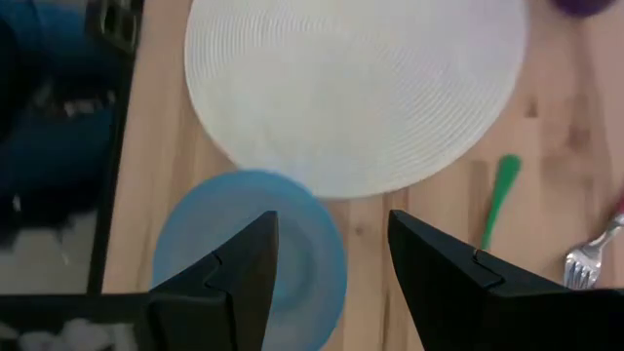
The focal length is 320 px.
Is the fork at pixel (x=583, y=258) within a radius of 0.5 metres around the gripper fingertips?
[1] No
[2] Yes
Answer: 2
